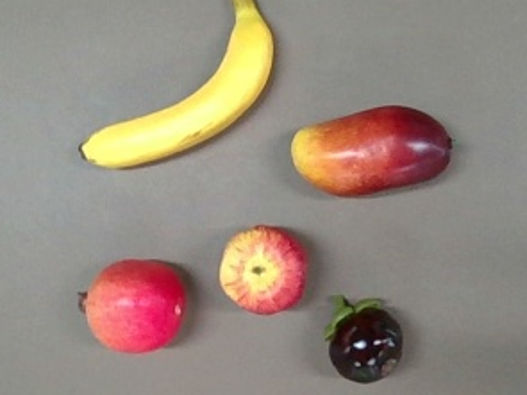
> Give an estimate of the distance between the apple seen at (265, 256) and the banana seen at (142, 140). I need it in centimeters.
14.0 cm or so.
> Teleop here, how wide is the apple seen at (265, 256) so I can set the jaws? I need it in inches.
Something like 2.6 in.
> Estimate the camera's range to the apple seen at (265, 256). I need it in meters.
The depth is 0.528 m.
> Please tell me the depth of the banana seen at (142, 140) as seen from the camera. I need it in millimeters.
That's 559 mm.
